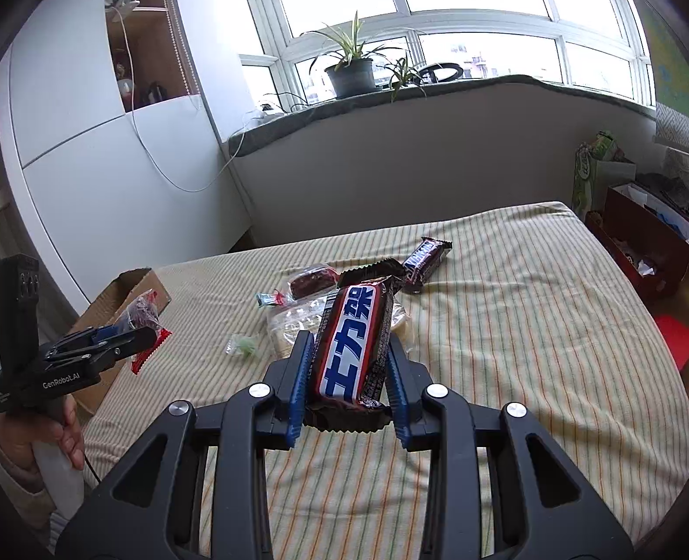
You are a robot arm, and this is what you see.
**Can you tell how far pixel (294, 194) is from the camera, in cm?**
80.8 cm

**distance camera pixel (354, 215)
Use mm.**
806 mm

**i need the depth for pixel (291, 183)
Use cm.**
78.6 cm

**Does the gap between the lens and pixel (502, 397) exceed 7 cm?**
yes

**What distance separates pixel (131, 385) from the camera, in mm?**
247 mm

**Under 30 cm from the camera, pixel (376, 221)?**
no

